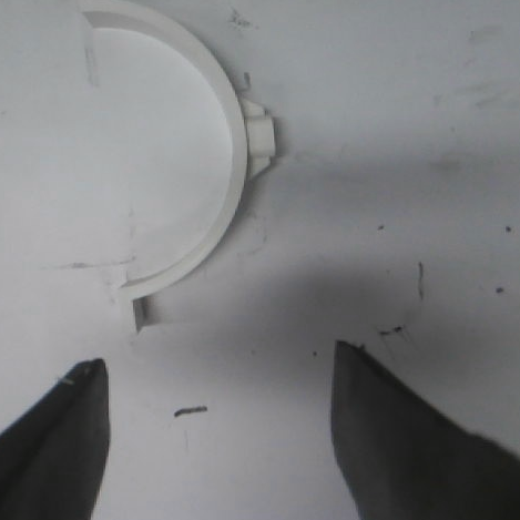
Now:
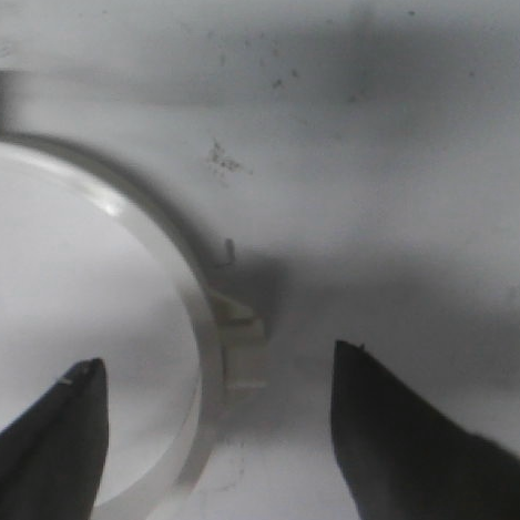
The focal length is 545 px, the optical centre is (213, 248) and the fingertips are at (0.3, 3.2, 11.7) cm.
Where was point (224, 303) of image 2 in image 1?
[247, 105]
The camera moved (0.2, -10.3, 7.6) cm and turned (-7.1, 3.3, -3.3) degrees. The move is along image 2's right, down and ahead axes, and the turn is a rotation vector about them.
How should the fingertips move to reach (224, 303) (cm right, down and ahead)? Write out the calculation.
Same point in image 1: (247, 105)
Lens distortion: small
Corrected for the turn = (247, 105) rotated by (7.1, -3.3, 3.3) degrees = (227, 32)
Parallax in y = 32 - 303 = -271 px
Pixels from centre = 32 - 248 = -216 px
Depth = (focal length · move down - pixels from centre · move ahead) / parallax = (545 · (-10.3) - (-216) · 7.6) / (-271) = (-5613.5 - (-1641.6)) / (-271) = -3971.9 / (-271) = 14.7 cm
Right of the camera = (x - centre x) · depth / focal length = (224 - 213) · 14.7 / 545 = 0.3 cm
Down from the camera = (y - centre y) · depth / focal length = (303 - 248) · 14.7 / 545 = 1.5 cm
Offset = (right, down, depth) - fingertips = (0.3, 1.5, 14.7) - (0.3, 3.2, 11.7) = (0.0, -1.7, 3.0) cm
Would the fingertips close on that exact spot? no
